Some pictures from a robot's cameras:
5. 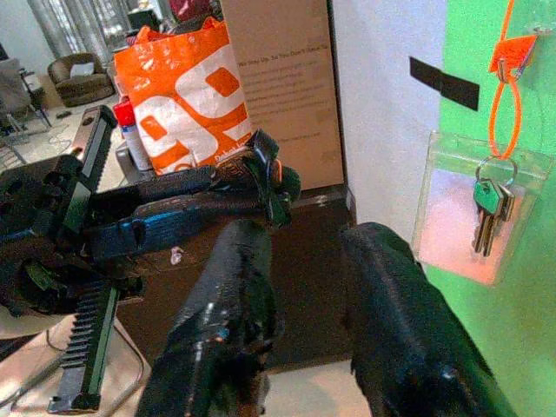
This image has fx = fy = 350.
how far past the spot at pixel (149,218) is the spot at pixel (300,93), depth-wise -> 0.477 metres
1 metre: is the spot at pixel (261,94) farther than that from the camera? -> no
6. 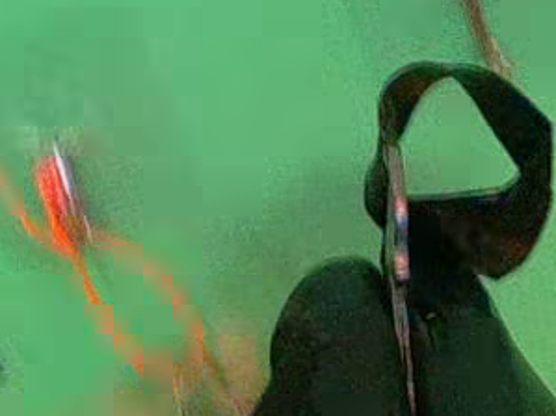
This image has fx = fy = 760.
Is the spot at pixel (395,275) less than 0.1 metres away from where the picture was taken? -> yes
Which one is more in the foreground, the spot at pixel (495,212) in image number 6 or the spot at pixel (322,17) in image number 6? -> the spot at pixel (495,212) in image number 6
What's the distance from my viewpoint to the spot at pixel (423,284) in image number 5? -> 0.069 metres
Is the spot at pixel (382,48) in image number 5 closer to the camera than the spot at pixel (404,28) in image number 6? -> no
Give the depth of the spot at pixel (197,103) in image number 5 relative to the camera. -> 0.730 metres
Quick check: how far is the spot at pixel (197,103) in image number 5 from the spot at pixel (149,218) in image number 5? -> 0.663 metres
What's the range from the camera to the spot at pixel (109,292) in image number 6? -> 0.200 metres
